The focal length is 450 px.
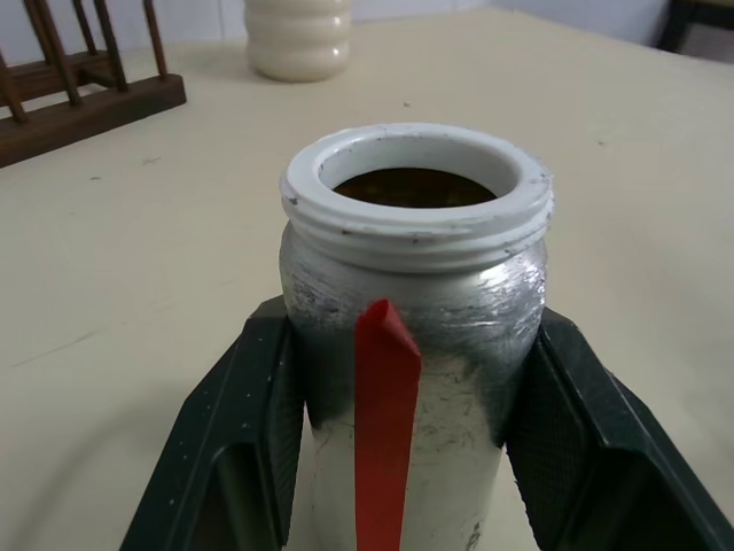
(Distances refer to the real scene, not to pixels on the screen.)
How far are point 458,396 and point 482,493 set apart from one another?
1.22 inches

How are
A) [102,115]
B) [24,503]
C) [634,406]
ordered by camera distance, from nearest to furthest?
[634,406] < [24,503] < [102,115]

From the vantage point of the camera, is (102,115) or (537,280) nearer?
(537,280)

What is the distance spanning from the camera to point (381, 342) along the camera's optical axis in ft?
0.201

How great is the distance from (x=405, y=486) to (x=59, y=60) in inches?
14.56

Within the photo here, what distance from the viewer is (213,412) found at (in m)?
0.063

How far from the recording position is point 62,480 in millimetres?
146

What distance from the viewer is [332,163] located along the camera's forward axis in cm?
7.7

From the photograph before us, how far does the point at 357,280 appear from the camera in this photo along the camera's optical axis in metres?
0.062

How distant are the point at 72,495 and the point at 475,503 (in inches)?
5.15

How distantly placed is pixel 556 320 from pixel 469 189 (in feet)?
0.089

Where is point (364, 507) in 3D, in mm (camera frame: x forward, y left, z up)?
(79, 0, -41)

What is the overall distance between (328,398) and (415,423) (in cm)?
1.5

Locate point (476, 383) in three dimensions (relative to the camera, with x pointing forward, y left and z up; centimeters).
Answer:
(6.7, -1.6, -1.6)

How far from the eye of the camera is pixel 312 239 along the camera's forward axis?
64 millimetres

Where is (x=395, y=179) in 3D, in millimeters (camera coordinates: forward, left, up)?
(84, -5, 18)

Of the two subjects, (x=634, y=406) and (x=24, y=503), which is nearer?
(x=634, y=406)

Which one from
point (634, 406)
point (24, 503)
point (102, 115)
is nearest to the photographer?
point (634, 406)

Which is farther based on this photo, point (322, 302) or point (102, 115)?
point (102, 115)

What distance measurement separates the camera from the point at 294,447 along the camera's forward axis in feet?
0.251

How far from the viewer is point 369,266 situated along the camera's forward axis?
0.200 ft

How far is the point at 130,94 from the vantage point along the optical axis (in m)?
0.363

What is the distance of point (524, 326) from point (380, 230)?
0.089ft
